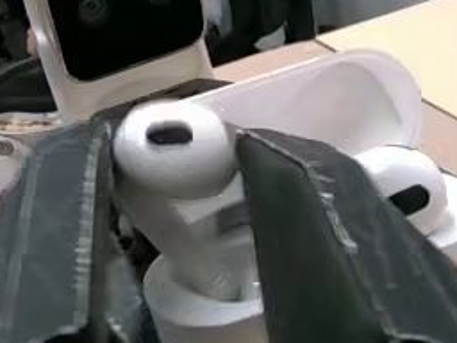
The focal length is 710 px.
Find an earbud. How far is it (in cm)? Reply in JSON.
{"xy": [407, 177], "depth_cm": 11.4}
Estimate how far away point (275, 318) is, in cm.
8.2
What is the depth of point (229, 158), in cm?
10.7
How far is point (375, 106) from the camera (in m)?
0.125
